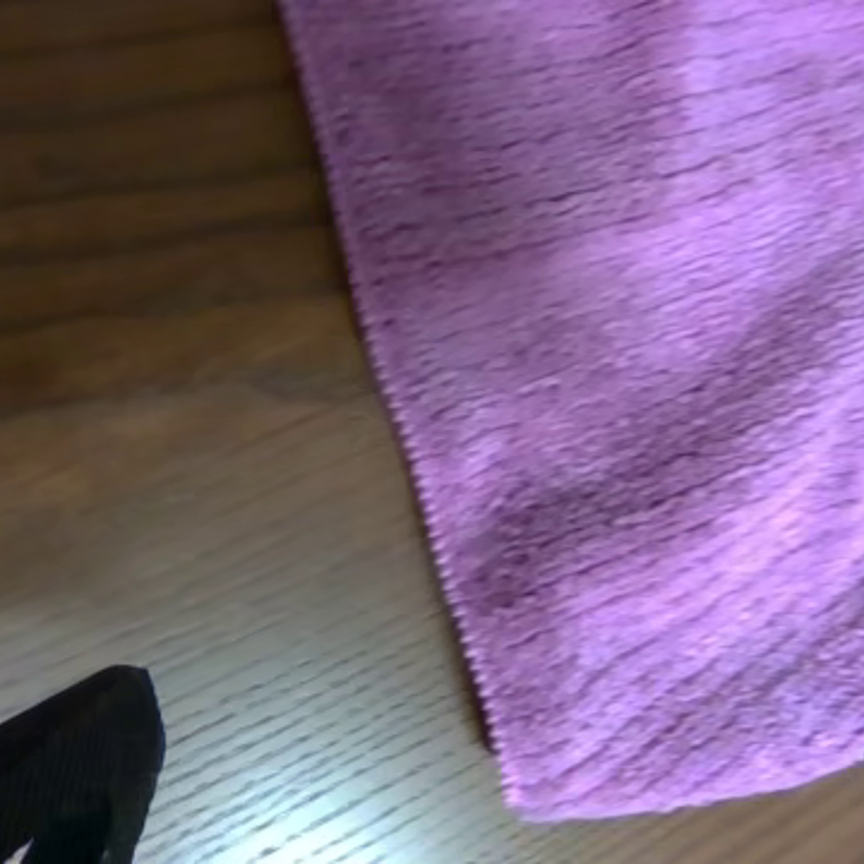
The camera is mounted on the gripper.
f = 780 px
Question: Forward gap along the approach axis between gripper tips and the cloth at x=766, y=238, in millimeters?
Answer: about 128 mm

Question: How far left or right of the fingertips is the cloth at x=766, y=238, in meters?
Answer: 0.066 m right

